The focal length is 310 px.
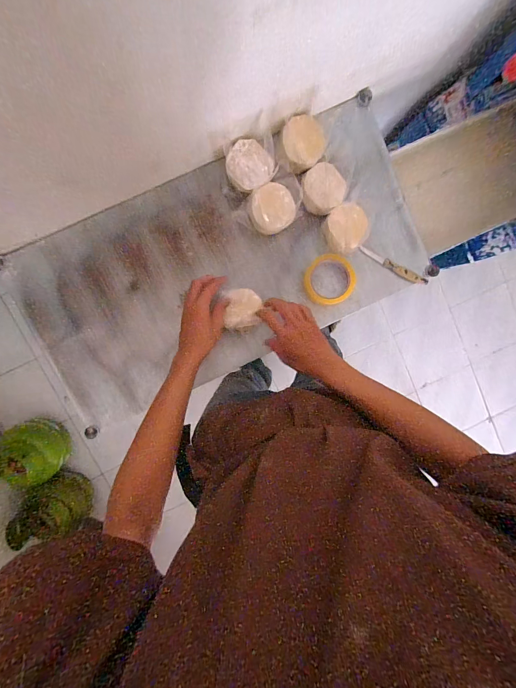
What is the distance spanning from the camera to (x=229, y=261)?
62.9cm

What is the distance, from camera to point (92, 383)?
2.025ft

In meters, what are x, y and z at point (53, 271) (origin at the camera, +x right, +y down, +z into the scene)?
(-0.391, -0.138, 0.590)

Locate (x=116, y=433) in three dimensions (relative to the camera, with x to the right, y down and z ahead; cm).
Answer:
(-27.8, 17.5, 60.8)

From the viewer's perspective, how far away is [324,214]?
58.2 centimetres

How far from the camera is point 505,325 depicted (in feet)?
4.936

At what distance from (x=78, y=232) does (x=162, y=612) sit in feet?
1.999

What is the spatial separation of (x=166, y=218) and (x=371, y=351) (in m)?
1.222

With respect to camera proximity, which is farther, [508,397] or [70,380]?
[508,397]

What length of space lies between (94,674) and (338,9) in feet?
2.609

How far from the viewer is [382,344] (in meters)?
1.503

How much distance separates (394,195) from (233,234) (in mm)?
337

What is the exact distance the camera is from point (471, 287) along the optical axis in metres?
1.526

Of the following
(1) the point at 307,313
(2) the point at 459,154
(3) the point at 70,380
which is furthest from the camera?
(2) the point at 459,154

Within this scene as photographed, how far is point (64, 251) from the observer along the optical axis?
0.590 metres

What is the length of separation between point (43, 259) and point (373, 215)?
0.639m

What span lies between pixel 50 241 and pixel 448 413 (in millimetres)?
1682

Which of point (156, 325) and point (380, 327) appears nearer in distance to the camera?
point (156, 325)

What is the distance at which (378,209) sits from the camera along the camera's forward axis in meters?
0.616

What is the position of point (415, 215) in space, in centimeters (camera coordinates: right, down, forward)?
(40.8, -33.1, 80.0)

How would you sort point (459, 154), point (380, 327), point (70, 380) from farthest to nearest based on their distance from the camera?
point (380, 327) → point (459, 154) → point (70, 380)

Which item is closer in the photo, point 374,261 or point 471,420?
point 374,261

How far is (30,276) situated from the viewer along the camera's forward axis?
0.583 metres
